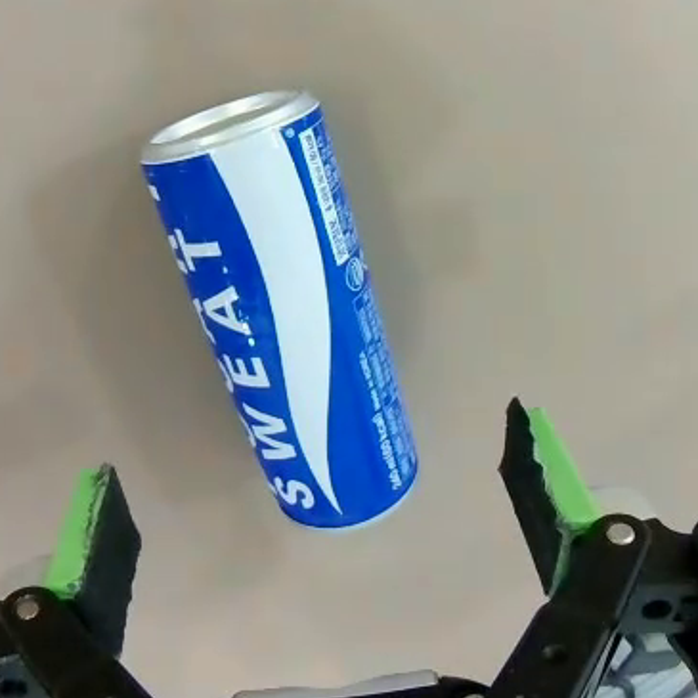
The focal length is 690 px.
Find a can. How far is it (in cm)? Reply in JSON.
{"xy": [243, 176], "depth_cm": 16.5}
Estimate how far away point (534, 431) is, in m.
0.131
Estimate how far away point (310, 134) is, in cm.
17.0
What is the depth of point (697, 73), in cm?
23.7
